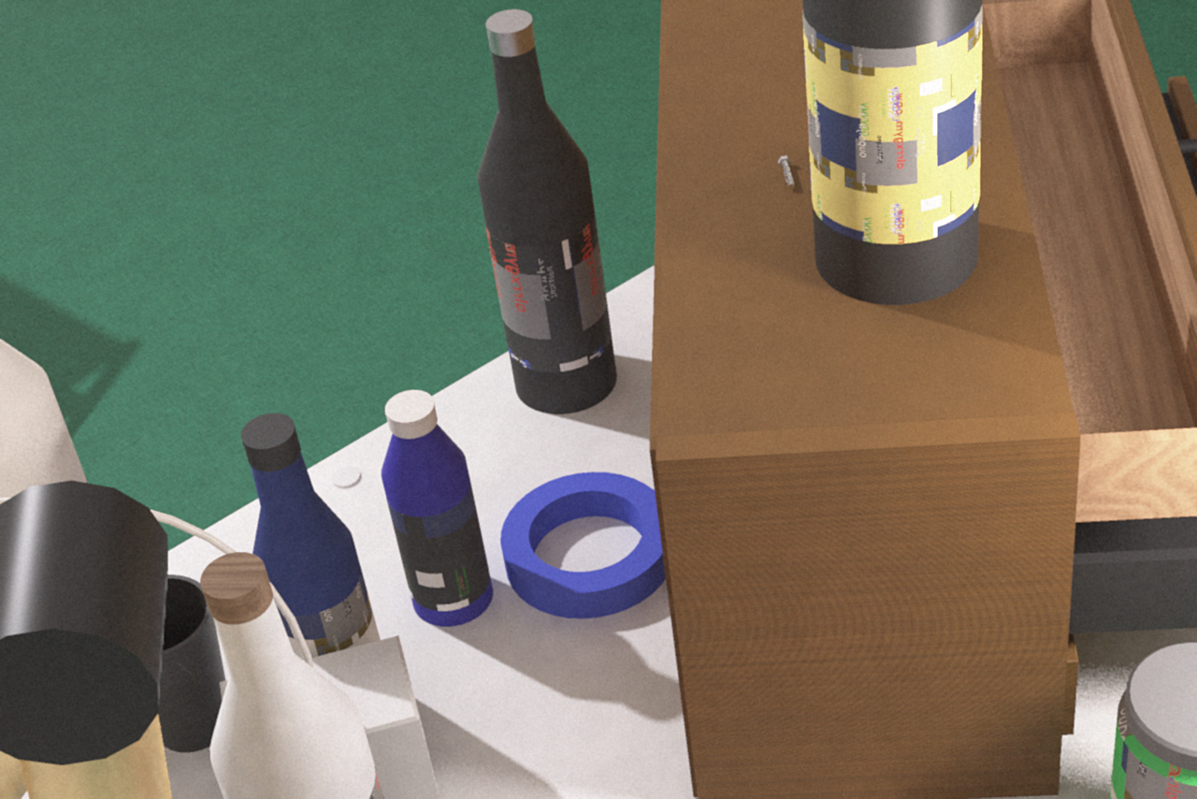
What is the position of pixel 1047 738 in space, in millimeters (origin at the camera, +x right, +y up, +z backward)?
(249, -188, -1093)

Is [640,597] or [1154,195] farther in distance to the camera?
[640,597]

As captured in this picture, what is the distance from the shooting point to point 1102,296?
1.160 m

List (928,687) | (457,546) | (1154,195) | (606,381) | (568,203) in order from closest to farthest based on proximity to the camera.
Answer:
(928,687)
(1154,195)
(457,546)
(568,203)
(606,381)

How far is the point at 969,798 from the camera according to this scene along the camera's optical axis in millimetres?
1130

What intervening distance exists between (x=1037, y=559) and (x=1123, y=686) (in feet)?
0.715

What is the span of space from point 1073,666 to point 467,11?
2627mm

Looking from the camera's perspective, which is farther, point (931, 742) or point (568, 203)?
point (568, 203)

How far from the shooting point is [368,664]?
1.141 m

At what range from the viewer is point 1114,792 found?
103.7cm

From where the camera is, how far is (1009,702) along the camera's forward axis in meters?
1.075

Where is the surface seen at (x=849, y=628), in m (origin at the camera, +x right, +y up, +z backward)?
(0.133, -0.121, -1.042)

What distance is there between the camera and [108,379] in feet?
9.273

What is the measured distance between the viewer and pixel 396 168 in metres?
3.164

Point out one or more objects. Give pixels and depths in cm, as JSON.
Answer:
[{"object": "bolt", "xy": [786, 170], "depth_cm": 114.1}]

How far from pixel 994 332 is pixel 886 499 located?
0.361 ft

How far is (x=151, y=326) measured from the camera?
2911 mm

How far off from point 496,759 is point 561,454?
0.898 ft
